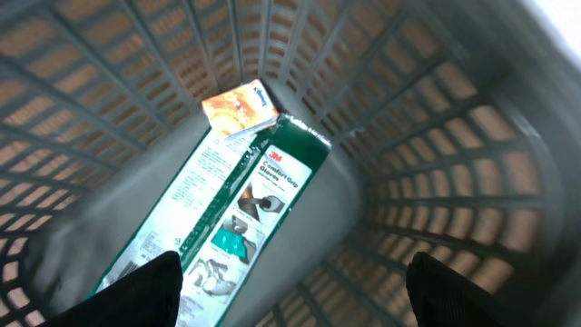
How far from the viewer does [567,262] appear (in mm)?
138

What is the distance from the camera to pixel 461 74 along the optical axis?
7.31 inches

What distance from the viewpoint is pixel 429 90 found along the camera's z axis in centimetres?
21.1

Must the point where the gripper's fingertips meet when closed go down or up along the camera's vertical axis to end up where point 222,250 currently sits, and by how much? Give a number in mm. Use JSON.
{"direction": "down", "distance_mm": 63}

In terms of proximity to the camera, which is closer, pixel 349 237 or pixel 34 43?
pixel 34 43

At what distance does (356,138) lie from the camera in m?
0.322

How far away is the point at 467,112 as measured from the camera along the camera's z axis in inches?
7.90

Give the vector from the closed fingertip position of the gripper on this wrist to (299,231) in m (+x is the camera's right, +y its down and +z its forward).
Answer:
(0.009, 0.046, 0.253)

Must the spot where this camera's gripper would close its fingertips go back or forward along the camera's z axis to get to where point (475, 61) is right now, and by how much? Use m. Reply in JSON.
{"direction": "forward", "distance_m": 0.078}

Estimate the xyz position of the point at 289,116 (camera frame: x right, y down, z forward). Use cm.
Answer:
(-0.4, -5.8, 36.6)

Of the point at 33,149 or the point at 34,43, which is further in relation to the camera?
the point at 33,149

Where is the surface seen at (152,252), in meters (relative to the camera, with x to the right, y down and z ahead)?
(-0.153, 0.096, 0.320)

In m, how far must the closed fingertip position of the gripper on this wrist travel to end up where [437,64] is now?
0.170

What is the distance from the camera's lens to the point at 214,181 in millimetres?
341

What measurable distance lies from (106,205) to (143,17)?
0.745 ft

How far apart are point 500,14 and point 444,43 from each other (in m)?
0.034

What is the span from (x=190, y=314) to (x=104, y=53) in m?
0.263

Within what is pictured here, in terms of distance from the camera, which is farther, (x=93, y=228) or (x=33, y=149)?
(x=93, y=228)

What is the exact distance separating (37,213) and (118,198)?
72 millimetres

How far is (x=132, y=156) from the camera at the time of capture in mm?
332

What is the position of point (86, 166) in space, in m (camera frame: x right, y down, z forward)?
(-0.204, 0.003, 0.290)

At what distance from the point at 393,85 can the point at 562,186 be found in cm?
12.5

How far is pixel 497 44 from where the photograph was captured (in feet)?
0.522

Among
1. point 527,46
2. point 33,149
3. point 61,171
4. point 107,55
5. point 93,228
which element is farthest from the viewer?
point 93,228

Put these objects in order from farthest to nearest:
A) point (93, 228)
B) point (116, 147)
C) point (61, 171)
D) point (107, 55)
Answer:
point (93, 228), point (116, 147), point (61, 171), point (107, 55)

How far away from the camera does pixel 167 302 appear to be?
8.7 centimetres

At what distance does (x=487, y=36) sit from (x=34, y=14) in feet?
0.803
